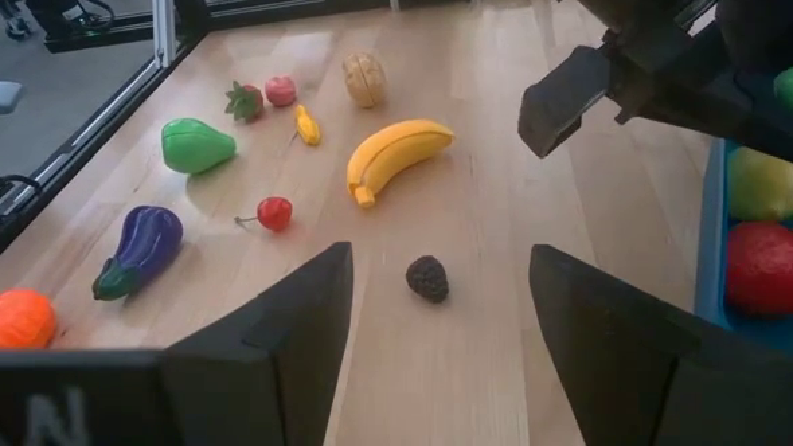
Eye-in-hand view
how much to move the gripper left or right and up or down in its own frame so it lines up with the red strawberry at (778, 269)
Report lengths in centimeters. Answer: 16.5 right / 4.4 down
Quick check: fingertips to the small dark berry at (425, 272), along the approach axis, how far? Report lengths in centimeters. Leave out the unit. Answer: 13.1
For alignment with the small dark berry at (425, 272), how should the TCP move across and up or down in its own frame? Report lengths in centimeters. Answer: 0.5 right / 7.3 down
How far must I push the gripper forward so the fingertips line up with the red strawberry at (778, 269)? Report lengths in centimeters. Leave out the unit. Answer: 8.1
